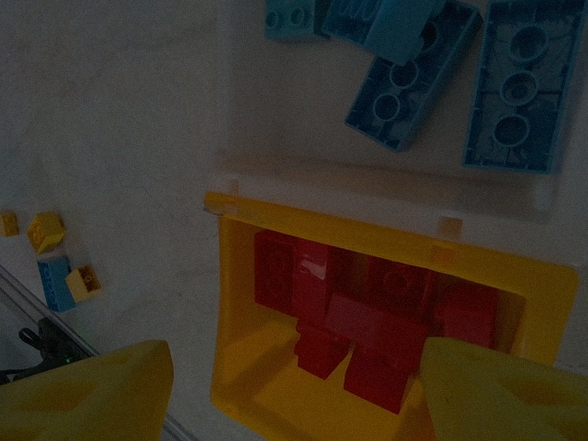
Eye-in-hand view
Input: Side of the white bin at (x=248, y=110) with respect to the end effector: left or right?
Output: Left.
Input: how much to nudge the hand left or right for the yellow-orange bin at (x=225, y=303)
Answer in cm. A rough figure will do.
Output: Left by 4 cm.
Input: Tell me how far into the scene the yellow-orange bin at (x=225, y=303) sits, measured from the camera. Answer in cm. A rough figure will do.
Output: 23 cm.
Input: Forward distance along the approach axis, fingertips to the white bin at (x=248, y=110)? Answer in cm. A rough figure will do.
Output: 15 cm.
